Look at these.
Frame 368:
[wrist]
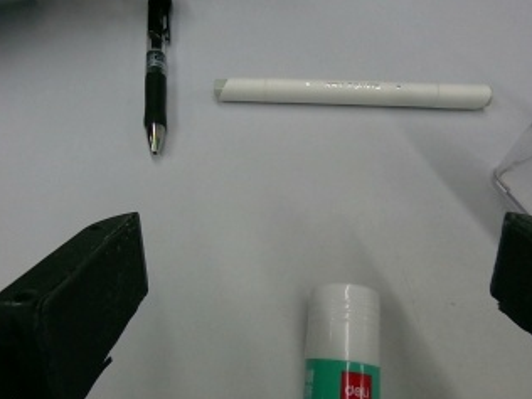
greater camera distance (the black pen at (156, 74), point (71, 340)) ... The black pen at (156, 74)
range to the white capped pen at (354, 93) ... 7.5 inches
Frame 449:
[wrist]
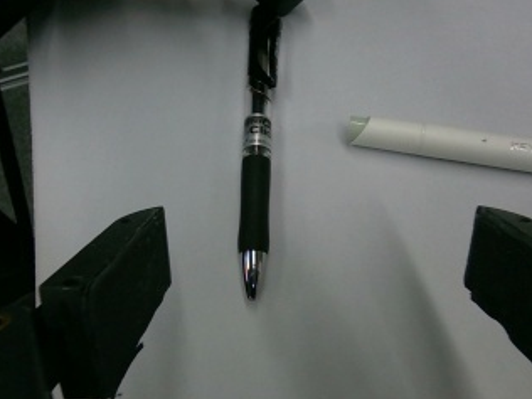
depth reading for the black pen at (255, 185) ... 5.6 inches
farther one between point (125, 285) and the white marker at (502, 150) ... The white marker at (502, 150)
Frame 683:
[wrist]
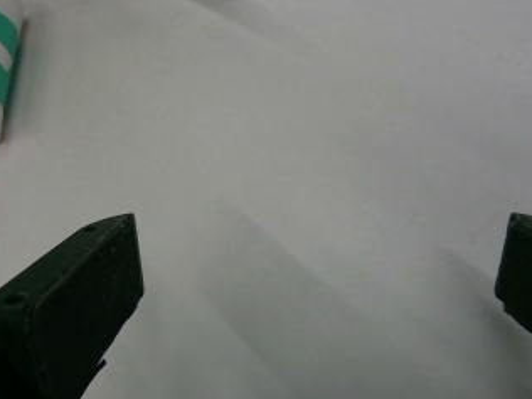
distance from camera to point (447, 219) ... 4.6 inches
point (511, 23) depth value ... 6.0 inches
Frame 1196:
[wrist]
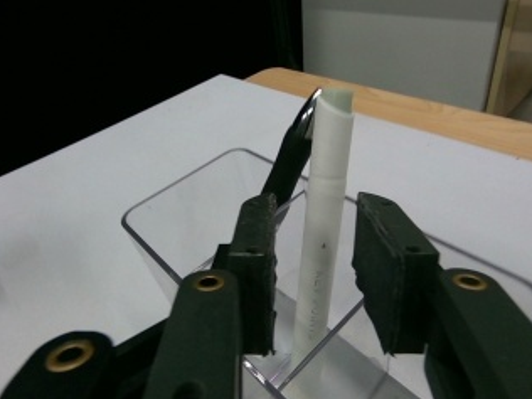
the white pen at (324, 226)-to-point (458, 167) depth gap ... 7.2 inches
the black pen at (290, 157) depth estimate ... 5.1 inches
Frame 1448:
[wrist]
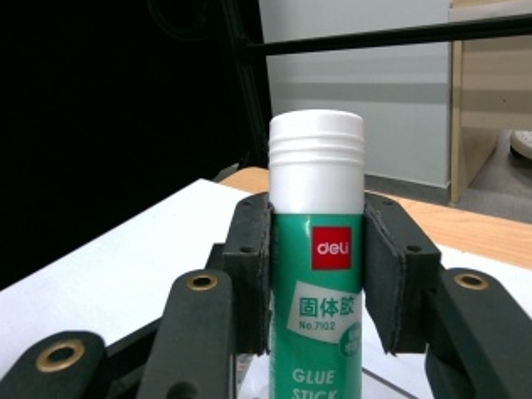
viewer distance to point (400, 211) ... 3.6 inches
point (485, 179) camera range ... 60.3 inches
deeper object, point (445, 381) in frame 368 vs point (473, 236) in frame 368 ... Point (473, 236) in frame 368
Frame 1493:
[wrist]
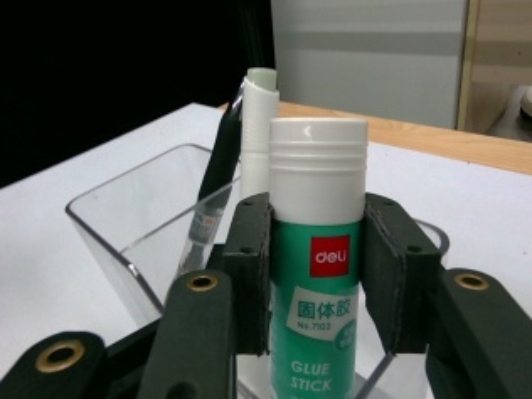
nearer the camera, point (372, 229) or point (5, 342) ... Point (372, 229)
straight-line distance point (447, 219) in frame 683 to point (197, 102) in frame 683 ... 4.4 inches
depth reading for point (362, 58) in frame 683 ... 6.2 inches
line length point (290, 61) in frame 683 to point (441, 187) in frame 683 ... 3.4 inches
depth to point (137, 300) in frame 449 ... 3.0 inches
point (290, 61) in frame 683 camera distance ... 6.5 inches
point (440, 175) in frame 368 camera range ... 6.8 inches
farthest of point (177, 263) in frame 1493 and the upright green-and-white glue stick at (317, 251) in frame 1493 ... Point (177, 263) in frame 1493
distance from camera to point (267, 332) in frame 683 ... 4.3 inches
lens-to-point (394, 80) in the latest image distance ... 53.5 inches
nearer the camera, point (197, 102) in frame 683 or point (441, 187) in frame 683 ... Point (441, 187) in frame 683
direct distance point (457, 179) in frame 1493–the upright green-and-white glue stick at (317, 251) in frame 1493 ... 9.5 inches
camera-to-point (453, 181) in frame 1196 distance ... 10.7 inches
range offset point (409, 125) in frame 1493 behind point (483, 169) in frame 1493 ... 5.3 inches
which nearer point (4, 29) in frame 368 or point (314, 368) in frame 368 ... Point (314, 368) in frame 368
